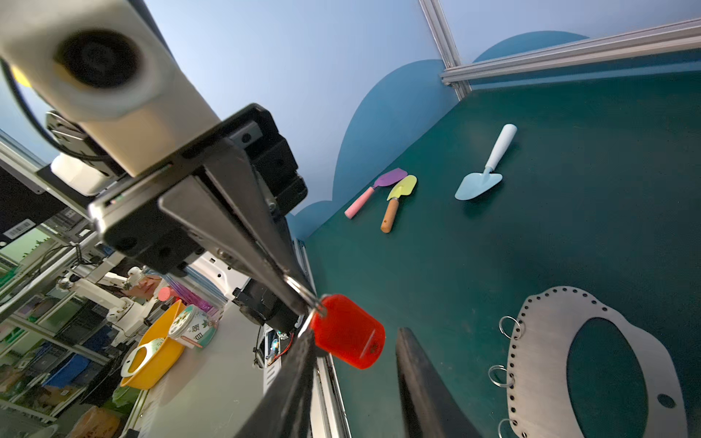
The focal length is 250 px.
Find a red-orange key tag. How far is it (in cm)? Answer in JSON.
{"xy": [349, 333], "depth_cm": 10.2}
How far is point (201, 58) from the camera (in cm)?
60.2
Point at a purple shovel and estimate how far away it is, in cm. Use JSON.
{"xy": [395, 175], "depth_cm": 69.4}
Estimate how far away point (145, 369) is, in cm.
66.0
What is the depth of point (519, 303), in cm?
30.6
